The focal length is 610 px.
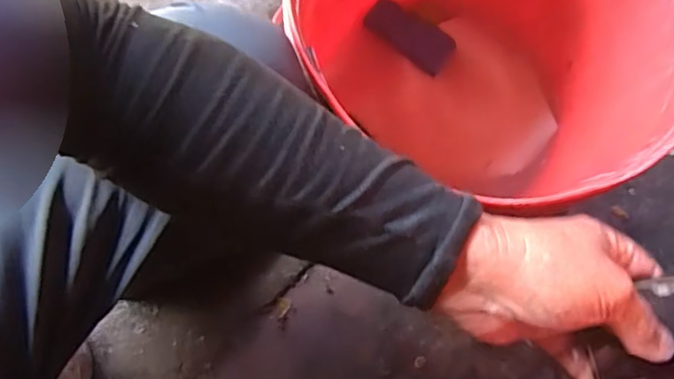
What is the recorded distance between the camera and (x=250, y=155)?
0.283 meters

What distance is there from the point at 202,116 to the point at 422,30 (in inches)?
18.94

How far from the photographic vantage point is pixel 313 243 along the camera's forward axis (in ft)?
0.992

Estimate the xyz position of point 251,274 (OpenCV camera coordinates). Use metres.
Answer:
(-0.104, 0.103, 0.735)

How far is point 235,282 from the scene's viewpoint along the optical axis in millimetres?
734

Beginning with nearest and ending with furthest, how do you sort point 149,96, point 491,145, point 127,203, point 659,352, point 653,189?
point 149,96
point 659,352
point 127,203
point 491,145
point 653,189

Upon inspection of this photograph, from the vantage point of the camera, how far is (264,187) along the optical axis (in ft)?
0.936

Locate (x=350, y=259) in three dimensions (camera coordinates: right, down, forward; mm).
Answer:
(7, 35, 305)

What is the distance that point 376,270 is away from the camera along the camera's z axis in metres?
0.308

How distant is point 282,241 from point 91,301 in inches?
6.64

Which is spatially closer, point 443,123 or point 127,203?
point 127,203

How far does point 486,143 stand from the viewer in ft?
2.253

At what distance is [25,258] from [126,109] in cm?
16.3

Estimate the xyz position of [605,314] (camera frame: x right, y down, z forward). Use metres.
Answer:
(0.132, 0.062, 0.298)

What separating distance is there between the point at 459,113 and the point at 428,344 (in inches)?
10.96

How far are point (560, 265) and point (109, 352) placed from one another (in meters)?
0.587

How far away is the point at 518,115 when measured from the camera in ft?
2.242

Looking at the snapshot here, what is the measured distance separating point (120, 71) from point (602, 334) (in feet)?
0.941

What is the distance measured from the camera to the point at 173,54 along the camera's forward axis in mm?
279

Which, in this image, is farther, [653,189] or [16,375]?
[653,189]

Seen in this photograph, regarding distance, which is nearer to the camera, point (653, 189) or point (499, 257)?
point (499, 257)

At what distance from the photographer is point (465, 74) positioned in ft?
2.288

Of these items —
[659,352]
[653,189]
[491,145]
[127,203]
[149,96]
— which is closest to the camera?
[149,96]
